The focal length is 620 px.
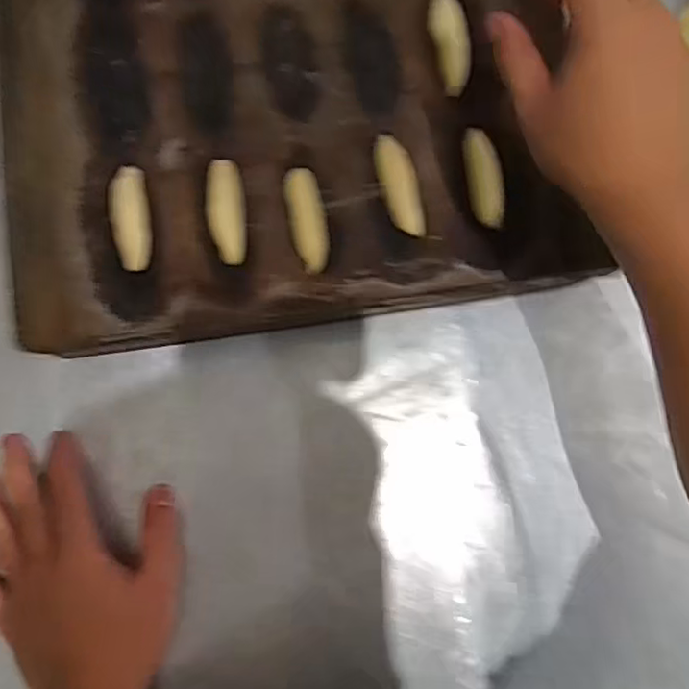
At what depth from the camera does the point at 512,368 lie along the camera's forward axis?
0.420 metres

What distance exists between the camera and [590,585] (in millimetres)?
410

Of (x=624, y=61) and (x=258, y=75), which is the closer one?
(x=624, y=61)

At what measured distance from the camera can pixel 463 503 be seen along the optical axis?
41.2 centimetres

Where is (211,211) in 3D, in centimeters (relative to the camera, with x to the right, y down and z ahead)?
(-8.9, -8.9, 41.0)

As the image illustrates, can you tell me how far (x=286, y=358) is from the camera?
1.365 feet

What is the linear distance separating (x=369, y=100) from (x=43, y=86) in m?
0.229

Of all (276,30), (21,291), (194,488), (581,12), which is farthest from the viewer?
(276,30)

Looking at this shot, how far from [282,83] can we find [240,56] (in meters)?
0.037

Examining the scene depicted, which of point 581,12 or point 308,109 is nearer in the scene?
point 581,12

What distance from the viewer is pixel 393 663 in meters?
0.395

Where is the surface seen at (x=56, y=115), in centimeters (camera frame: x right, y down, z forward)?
(-20.2, -16.0, 42.1)

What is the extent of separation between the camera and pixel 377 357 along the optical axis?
0.421m

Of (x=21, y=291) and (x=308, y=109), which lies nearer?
(x=21, y=291)

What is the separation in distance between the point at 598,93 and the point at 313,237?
0.655 feet

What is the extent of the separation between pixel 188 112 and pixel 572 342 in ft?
1.026

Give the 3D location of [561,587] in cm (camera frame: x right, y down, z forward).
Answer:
(13.9, 15.5, 40.7)

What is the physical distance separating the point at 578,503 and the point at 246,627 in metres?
0.227

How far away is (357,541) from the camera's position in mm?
406

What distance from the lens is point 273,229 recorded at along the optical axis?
1.400ft

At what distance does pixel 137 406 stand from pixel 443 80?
0.310 meters

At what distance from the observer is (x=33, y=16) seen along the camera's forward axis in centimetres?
42.5

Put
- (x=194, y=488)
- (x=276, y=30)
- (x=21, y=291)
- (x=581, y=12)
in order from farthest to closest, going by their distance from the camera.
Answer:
(x=276, y=30) → (x=194, y=488) → (x=21, y=291) → (x=581, y=12)
